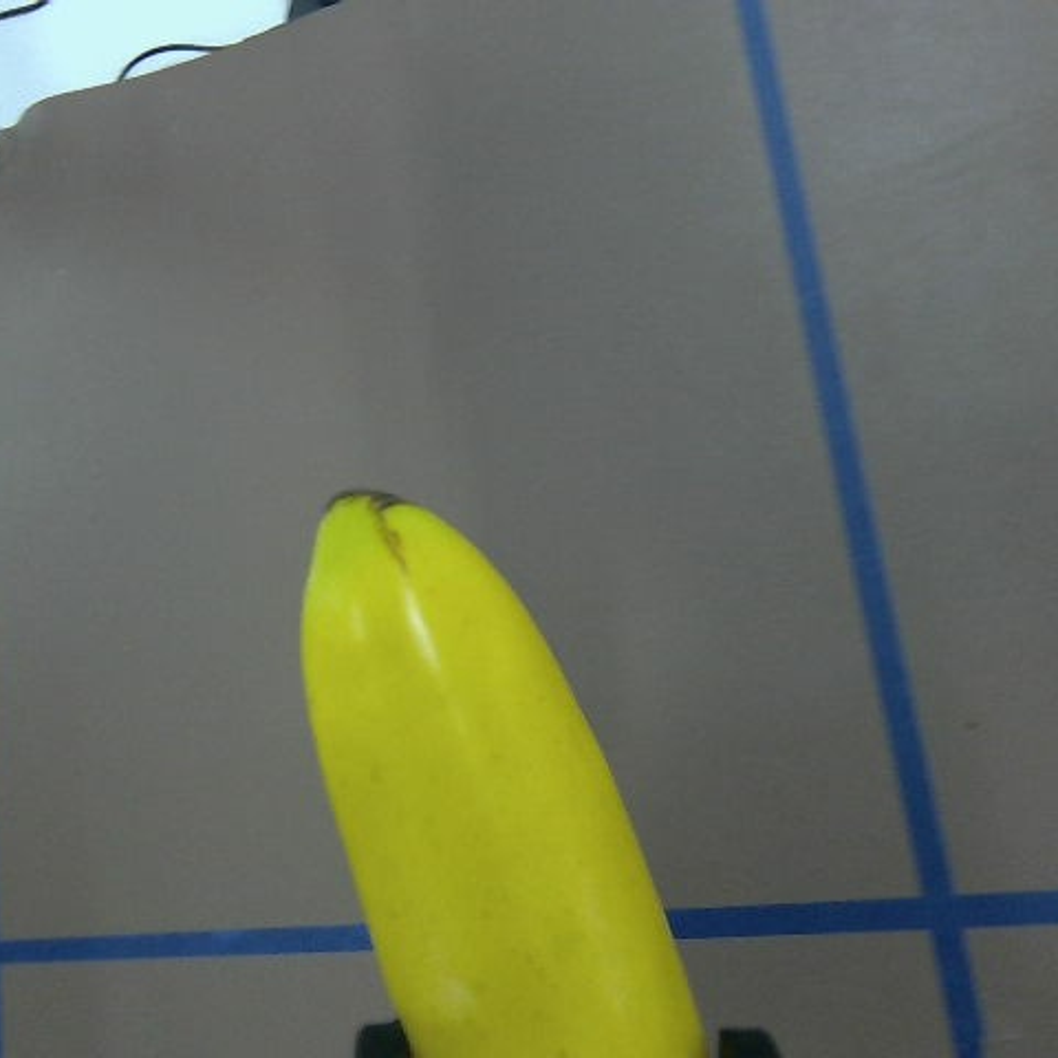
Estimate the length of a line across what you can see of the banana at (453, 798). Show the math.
Physical size ≈ 3.9 cm
Edges: (342, 837), (598, 749)
Size in pixels = √((598 - 342)² + (837 - 749)²) = 271 px
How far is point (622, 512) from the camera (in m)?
0.380
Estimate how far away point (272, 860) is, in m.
0.410
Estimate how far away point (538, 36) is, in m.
0.420
